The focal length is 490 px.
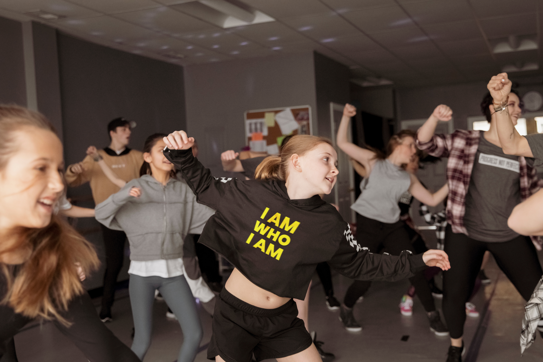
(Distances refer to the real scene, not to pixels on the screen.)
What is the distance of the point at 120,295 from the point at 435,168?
24.6 feet

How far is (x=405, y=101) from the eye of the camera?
10.6 meters

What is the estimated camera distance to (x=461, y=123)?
33.2 feet

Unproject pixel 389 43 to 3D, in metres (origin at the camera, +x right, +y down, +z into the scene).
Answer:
(1.50, -1.74, 6.16)

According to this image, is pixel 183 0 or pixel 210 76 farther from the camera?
pixel 210 76

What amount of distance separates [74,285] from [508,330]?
11.7 ft

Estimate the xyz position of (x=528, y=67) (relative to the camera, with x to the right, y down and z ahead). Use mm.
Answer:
(4412, -1941, 8336)

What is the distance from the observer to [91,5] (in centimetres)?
420

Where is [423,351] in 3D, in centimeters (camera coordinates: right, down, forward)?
(107, 120, 342)

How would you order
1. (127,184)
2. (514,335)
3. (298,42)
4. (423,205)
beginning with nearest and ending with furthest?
1. (127,184)
2. (514,335)
3. (423,205)
4. (298,42)

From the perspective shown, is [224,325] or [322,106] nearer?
[224,325]

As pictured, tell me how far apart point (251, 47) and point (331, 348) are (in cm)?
395

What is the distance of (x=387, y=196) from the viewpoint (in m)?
3.83

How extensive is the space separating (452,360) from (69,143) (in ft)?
13.8

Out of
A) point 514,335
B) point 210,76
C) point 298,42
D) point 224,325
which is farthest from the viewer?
point 210,76

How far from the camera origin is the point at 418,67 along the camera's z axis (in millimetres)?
8039

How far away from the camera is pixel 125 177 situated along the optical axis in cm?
490

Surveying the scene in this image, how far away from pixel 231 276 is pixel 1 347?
3.18ft

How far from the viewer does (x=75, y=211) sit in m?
2.98

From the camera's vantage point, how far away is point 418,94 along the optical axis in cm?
1051

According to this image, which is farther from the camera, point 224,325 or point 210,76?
point 210,76

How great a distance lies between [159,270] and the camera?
2.57 metres

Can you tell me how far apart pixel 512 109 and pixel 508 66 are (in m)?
6.17
